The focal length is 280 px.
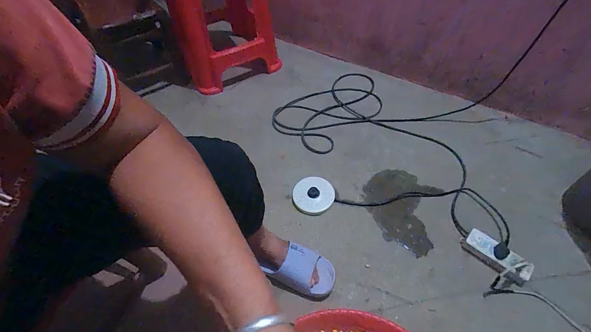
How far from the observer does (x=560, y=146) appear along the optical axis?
938mm

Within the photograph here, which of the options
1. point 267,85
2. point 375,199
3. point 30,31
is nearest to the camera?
point 30,31

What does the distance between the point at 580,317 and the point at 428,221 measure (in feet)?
1.200

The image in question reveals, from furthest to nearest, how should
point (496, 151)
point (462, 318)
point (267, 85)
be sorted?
point (267, 85) → point (496, 151) → point (462, 318)

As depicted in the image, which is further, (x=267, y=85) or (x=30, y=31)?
(x=267, y=85)

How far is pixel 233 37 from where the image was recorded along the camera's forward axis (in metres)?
1.358

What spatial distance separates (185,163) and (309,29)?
117.9 cm

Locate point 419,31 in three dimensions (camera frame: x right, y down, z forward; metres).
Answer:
(0.467, -0.510, 1.063)

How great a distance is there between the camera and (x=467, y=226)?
2.548ft

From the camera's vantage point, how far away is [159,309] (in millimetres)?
676

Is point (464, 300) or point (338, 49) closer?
point (464, 300)

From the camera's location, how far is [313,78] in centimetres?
123.7

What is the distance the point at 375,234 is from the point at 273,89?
2.530 feet

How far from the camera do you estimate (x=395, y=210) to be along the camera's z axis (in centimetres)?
81.9

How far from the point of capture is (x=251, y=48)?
1.119m

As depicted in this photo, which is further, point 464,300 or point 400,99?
point 400,99

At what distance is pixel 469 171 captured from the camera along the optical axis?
36.75 inches

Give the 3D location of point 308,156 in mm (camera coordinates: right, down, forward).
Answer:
(45, -32, 942)

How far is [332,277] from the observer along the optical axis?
2.256 feet

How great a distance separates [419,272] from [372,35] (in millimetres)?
916

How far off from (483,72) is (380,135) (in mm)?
451

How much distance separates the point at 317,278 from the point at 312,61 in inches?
36.47

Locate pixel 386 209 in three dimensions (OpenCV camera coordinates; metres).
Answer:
(0.265, 0.128, 0.818)
